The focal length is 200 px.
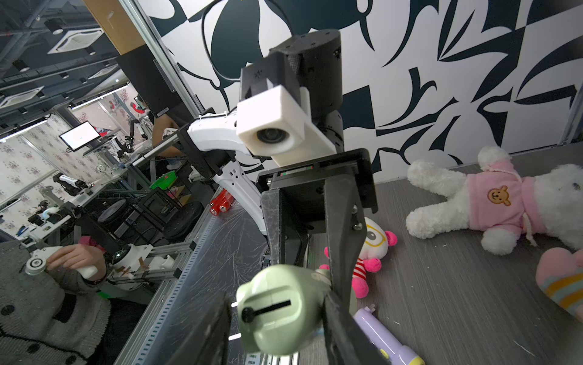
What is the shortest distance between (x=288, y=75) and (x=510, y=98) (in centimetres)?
75.1

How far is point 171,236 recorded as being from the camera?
1.307m

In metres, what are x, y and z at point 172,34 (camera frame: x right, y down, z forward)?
(-0.321, -0.416, 0.609)

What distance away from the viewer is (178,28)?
0.597 meters

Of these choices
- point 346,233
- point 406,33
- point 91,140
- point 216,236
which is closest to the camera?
point 346,233

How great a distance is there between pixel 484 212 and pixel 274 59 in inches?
21.38

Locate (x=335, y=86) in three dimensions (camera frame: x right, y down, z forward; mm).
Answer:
(53, -87, 195)

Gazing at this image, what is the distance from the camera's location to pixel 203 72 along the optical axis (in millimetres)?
660

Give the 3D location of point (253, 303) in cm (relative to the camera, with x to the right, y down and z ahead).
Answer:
(-1.2, 4.9, 9.1)

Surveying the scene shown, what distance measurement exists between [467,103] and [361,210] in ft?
2.137

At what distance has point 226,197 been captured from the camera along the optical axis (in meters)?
0.977

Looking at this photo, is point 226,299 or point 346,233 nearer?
point 226,299

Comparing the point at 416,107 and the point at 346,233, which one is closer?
the point at 346,233

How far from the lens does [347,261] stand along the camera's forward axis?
0.138m

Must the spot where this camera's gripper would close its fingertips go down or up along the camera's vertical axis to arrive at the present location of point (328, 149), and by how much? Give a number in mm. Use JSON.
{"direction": "up", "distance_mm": 76}

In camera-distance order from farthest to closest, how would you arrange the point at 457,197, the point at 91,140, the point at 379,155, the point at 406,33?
the point at 91,140, the point at 379,155, the point at 406,33, the point at 457,197

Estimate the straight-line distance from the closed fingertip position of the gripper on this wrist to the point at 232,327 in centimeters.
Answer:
55.8

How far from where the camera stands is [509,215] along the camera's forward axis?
0.403 meters

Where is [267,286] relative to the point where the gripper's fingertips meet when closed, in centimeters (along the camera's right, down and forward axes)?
(-0.7, -0.8, -0.4)

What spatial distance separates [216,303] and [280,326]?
0.028 m

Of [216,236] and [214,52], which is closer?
[214,52]

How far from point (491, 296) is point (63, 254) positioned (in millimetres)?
1191

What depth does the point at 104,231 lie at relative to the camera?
89.0 centimetres

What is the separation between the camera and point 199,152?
468 millimetres

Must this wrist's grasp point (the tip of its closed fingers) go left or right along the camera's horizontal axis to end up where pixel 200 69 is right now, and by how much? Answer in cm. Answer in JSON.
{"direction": "left", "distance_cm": 25.7}

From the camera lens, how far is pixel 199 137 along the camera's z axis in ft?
1.447

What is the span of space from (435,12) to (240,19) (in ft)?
1.563
